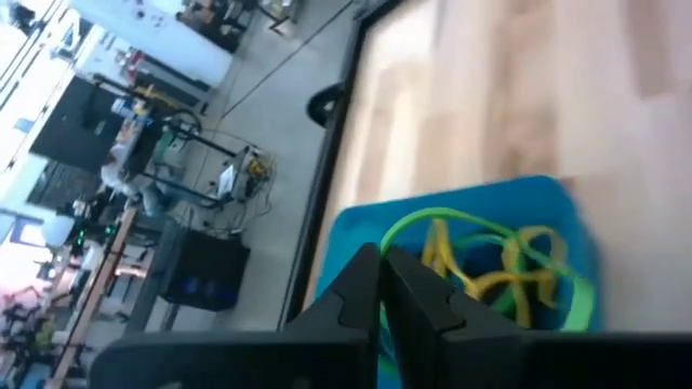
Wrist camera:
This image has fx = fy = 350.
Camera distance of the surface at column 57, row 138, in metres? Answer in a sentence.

The camera sees the surface at column 57, row 138 at a depth of 2.514 metres.

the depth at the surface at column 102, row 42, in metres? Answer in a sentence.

The surface at column 102, row 42 has a depth from the camera of 4.519 metres.

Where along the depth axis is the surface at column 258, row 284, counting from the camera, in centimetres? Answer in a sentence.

The surface at column 258, row 284 lies at roughly 231.4 centimetres from the camera.

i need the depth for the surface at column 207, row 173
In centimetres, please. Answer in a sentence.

In camera coordinates, the surface at column 207, row 173 has a depth of 398.9 centimetres.

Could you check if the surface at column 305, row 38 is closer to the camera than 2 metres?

no

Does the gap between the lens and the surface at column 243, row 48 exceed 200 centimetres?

yes

